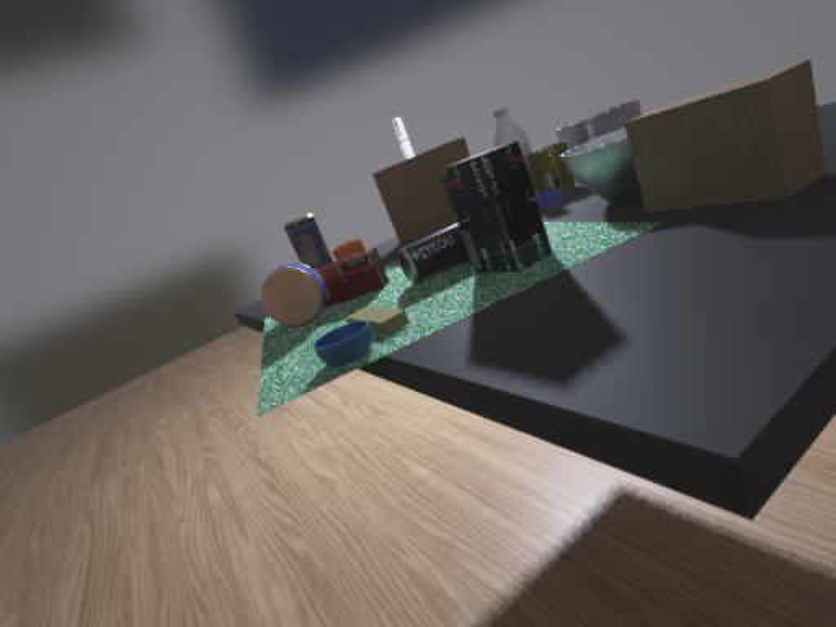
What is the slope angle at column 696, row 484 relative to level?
90°

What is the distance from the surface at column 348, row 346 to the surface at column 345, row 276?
28.4 cm

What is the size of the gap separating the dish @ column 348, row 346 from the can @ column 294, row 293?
17.8 cm

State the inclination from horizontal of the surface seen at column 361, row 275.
90°

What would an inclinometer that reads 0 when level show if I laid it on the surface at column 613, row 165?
66°

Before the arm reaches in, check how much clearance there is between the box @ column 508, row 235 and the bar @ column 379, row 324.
12.5 cm

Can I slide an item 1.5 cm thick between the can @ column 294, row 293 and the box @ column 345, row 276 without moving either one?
yep

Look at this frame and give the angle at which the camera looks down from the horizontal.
16°

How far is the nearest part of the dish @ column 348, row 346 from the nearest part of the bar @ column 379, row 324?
1.7 cm

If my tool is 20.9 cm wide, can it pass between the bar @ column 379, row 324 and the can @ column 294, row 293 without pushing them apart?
nope

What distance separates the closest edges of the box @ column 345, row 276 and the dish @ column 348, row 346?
21.6 cm

